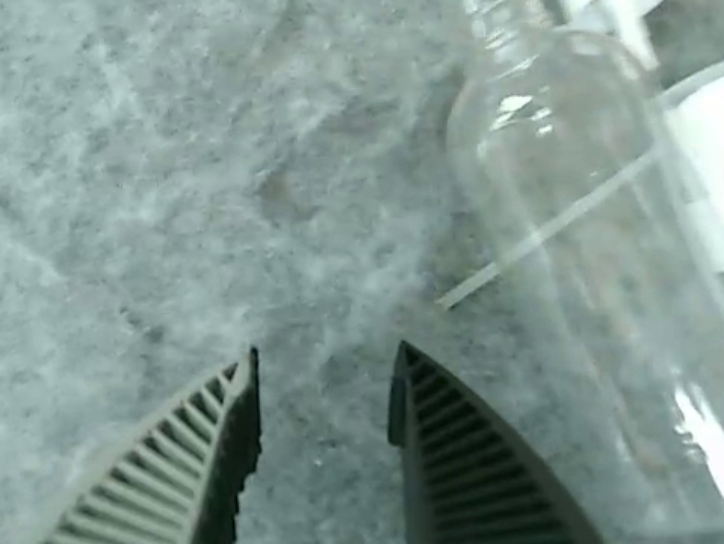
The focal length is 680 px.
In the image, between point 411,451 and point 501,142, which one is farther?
point 501,142

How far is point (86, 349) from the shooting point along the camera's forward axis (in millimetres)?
144

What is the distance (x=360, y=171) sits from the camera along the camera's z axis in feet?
0.503

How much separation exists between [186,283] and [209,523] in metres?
0.067

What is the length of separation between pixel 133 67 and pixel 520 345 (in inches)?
4.26

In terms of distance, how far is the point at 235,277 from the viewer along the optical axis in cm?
14.8

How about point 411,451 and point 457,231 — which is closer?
point 411,451

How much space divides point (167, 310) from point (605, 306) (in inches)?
3.61

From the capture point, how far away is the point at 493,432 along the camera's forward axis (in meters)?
0.106

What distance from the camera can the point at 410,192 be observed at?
5.98 inches

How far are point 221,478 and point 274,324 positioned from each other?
1.94 inches

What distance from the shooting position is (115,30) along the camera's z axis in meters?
0.162

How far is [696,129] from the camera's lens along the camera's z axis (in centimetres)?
14.4

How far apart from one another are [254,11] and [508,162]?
0.070m

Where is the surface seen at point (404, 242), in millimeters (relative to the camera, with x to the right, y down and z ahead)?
(9, -6, 149)

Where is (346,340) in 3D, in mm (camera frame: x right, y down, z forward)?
(-3, 15, 144)

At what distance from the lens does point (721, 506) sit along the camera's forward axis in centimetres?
13.2

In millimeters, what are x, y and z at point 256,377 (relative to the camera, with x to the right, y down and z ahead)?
(-19, 19, 124)

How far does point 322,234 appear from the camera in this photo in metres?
0.150

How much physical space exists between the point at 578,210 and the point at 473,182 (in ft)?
0.074

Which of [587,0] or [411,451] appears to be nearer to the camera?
[411,451]
